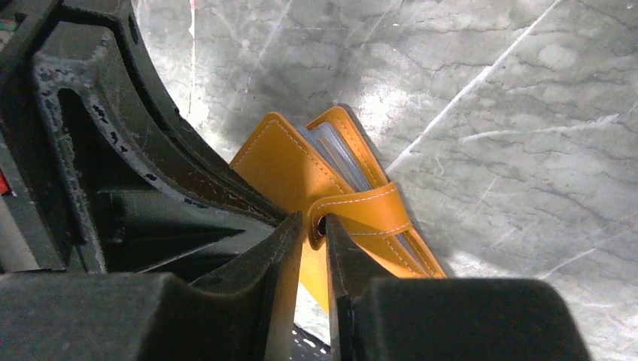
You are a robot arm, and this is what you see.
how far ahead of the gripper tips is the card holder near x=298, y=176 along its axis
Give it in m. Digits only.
0.014
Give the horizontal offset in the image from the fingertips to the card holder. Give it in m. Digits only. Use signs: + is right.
-0.006
